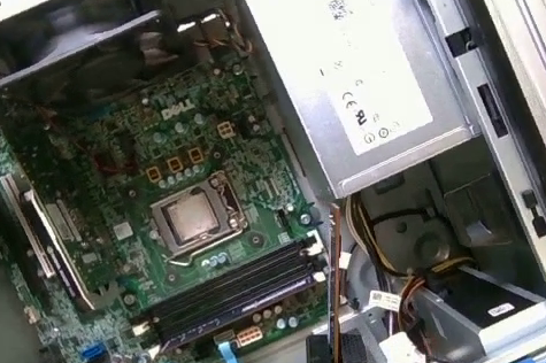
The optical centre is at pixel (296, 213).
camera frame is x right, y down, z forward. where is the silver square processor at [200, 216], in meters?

-0.077, 0.003, 0.363

